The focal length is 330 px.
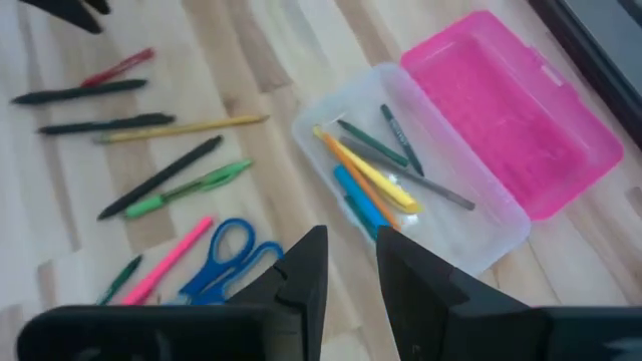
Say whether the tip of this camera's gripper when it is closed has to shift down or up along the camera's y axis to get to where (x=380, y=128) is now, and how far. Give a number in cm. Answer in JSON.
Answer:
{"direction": "up", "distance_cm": 7.7}

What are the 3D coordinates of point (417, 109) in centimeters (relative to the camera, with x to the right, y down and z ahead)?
(10.0, -7.6, 33.9)

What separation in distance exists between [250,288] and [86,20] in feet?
1.145

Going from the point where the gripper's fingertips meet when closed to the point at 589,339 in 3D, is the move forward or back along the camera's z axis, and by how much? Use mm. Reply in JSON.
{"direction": "back", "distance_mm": 73}

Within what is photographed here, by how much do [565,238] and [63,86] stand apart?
0.564 m

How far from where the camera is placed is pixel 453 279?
6.9 centimetres

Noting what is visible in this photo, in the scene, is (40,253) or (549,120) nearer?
(40,253)

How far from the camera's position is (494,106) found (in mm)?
361

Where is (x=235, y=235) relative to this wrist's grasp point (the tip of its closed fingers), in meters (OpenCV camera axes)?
(-0.096, 0.033, 0.212)

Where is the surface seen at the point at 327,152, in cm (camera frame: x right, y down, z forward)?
(0.6, -3.1, 34.3)

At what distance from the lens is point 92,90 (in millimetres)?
360

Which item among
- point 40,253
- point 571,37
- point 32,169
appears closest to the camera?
point 40,253

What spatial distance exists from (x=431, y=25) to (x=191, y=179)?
1.100ft

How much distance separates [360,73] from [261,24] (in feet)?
0.448

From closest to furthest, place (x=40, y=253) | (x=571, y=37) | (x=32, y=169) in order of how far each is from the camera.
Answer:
(x=40, y=253)
(x=32, y=169)
(x=571, y=37)

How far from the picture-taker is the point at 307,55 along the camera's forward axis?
382mm

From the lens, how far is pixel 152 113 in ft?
1.154

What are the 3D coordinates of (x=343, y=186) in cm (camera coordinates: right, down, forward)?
(2.2, 0.3, 32.8)

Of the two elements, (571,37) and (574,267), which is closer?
(574,267)

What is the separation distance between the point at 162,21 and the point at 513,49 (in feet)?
1.349

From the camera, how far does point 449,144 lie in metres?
0.324

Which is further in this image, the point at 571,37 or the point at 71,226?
the point at 571,37

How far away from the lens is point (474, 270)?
304 mm

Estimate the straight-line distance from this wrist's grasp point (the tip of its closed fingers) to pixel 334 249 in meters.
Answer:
0.215

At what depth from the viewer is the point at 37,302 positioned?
30.1cm

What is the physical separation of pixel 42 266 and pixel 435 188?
0.392 m

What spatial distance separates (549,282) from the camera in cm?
31.4
